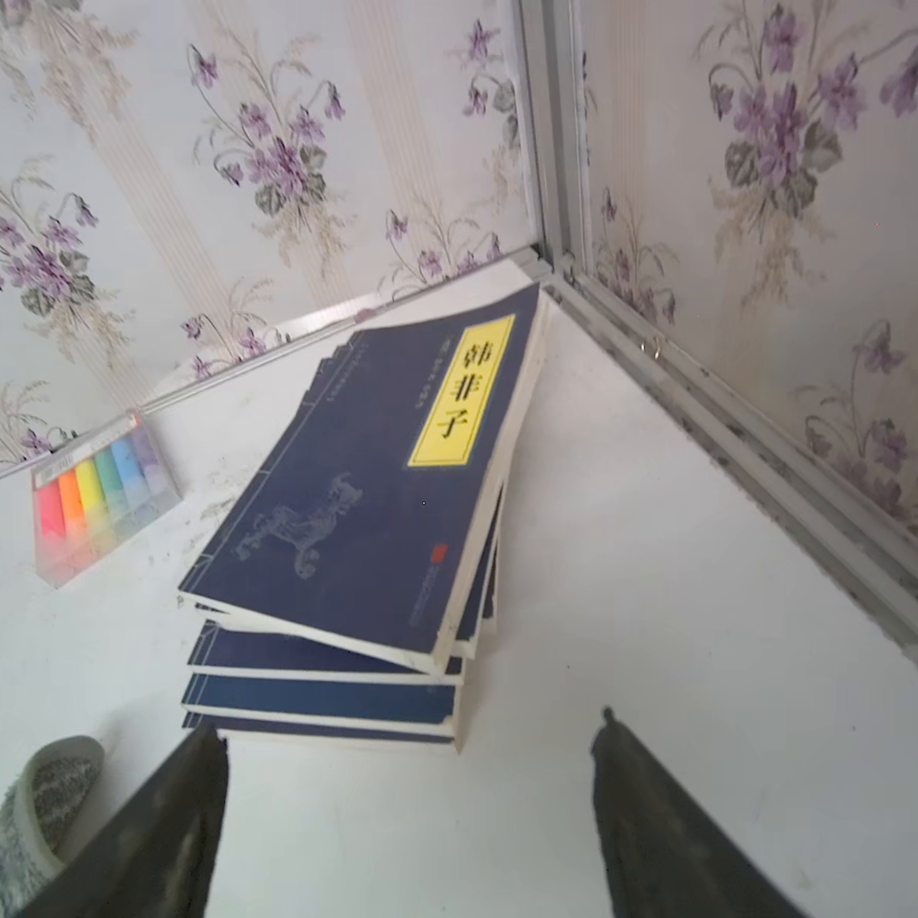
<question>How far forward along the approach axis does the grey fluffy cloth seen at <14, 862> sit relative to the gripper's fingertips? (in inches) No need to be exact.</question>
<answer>It's 2 inches.</answer>
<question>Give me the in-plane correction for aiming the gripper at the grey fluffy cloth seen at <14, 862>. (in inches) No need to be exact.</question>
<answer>6 inches left and 5 inches down, roughly.</answer>
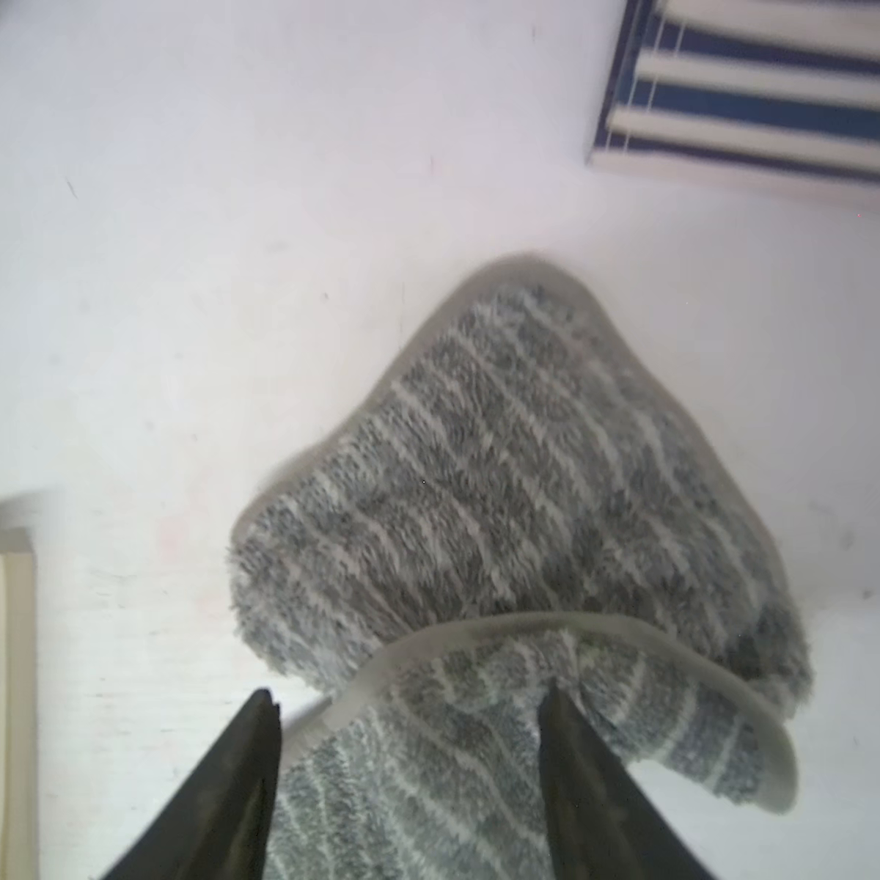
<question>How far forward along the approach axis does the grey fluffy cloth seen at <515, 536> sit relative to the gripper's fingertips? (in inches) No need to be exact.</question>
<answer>It's 2 inches.</answer>
